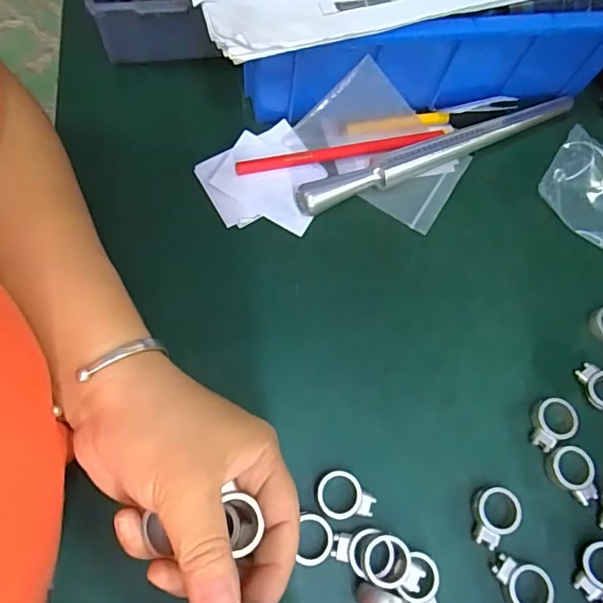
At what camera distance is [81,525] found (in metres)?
0.276

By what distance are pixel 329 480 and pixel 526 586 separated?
0.402 feet

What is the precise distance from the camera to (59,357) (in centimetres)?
21.4

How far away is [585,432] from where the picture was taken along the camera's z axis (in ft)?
1.023

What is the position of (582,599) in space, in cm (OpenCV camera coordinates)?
(16.0, 16.9, 28.3)

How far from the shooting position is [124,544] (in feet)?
0.699

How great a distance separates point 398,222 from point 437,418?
5.43 inches

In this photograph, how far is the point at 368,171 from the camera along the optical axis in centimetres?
35.0

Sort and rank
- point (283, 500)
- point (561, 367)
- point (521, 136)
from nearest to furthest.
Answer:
point (283, 500)
point (561, 367)
point (521, 136)

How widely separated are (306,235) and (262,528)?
0.196m

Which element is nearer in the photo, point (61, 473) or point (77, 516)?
point (61, 473)

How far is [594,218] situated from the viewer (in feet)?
1.200

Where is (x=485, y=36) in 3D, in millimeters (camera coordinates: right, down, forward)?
(119, -170, 321)

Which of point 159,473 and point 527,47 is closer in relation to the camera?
point 159,473

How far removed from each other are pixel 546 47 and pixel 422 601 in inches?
14.02

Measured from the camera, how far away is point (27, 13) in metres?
1.385

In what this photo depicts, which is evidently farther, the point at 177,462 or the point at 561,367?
the point at 561,367

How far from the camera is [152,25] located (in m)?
0.343

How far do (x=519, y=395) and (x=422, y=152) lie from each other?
0.178 meters

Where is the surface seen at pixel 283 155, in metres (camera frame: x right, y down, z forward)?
(-0.013, -0.104, 0.356)

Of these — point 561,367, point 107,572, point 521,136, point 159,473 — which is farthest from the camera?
point 521,136

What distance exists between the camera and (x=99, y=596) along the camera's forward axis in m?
0.266

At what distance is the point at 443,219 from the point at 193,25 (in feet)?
0.728
